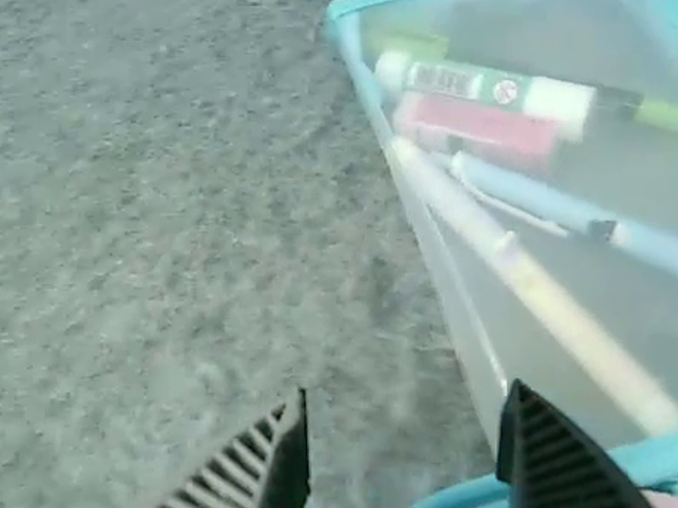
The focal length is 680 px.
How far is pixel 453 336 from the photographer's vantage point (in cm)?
20.1

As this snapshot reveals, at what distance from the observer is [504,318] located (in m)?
0.200

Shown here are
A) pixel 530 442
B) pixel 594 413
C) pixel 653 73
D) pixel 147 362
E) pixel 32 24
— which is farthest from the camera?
pixel 32 24

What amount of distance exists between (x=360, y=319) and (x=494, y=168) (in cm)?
7.1

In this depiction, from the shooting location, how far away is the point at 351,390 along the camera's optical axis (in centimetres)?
19.8

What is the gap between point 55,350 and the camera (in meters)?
0.229

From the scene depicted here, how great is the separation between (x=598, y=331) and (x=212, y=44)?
0.200 metres

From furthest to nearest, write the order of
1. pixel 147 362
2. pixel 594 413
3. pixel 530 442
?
1. pixel 147 362
2. pixel 594 413
3. pixel 530 442

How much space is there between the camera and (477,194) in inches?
8.94

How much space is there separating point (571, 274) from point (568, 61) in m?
0.092

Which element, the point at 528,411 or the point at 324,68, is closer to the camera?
the point at 528,411

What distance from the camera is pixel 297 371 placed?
0.205 m

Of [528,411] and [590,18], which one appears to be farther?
[590,18]

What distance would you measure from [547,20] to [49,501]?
9.41 inches

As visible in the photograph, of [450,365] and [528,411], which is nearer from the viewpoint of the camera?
[528,411]

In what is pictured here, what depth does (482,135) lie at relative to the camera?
0.787 ft

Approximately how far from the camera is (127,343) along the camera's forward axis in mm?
224

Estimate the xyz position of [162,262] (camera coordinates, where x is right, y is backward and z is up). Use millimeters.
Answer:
(-60, -240, -3)

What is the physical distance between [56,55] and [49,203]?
86 mm

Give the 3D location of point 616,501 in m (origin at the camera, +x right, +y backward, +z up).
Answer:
(0.039, -0.091, -0.034)

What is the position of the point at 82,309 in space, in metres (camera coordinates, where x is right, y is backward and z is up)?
(-0.086, -0.236, -0.019)

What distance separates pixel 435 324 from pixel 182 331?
8.1 cm

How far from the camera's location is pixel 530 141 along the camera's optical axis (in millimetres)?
234
